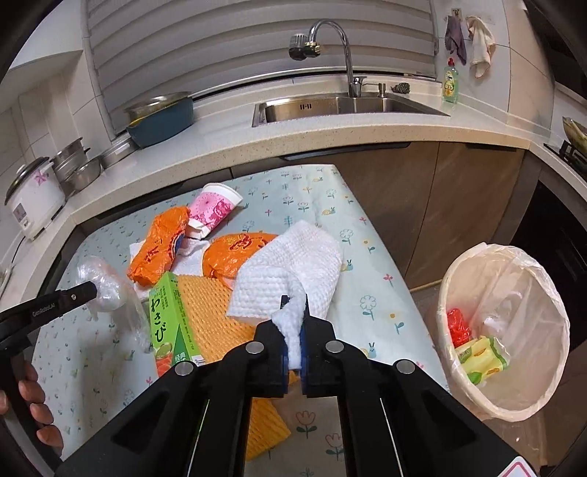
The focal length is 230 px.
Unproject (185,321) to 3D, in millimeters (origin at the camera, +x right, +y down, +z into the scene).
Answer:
(-100, 68, 182)

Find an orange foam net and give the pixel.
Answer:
(216, 316)

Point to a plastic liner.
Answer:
[502,399]

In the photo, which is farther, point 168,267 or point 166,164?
point 166,164

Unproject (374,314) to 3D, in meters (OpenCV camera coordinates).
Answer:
(0.073, 0.062, 0.195)

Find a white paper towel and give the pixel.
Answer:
(290,272)

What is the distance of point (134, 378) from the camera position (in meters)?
0.17

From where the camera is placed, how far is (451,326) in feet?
1.02

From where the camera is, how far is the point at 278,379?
0.07 meters

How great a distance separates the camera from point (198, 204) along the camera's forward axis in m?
0.32

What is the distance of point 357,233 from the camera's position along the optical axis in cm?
27.2

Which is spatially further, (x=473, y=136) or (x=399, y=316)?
(x=473, y=136)

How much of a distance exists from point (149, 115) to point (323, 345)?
79.5 cm

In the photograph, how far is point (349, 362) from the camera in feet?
0.23

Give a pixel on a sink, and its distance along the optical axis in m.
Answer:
[341,106], 0.772 m

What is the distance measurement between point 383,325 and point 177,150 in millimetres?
563

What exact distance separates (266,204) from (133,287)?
240 mm

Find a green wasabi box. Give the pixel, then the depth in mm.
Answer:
[172, 316], 185 mm

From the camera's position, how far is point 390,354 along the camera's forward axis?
0.17 meters

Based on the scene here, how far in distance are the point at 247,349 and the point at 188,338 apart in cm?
12.2

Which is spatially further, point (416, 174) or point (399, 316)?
point (416, 174)

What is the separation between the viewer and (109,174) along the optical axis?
533mm
